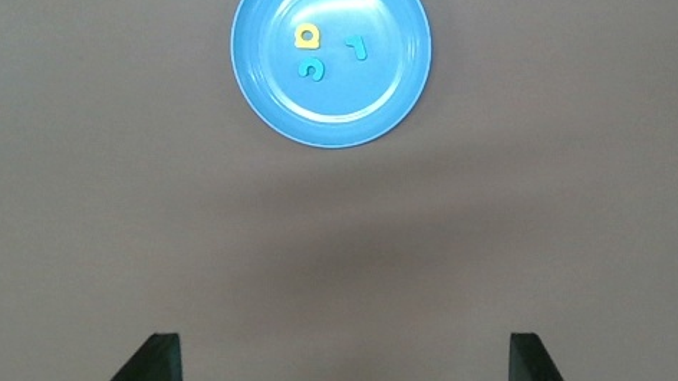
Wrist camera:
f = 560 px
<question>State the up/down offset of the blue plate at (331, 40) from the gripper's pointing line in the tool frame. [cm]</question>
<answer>Up by 12.1 centimetres</answer>
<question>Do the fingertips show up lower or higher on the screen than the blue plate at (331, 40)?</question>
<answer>Lower</answer>
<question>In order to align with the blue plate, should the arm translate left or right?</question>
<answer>Left</answer>
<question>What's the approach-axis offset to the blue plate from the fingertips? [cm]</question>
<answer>41.0 centimetres</answer>
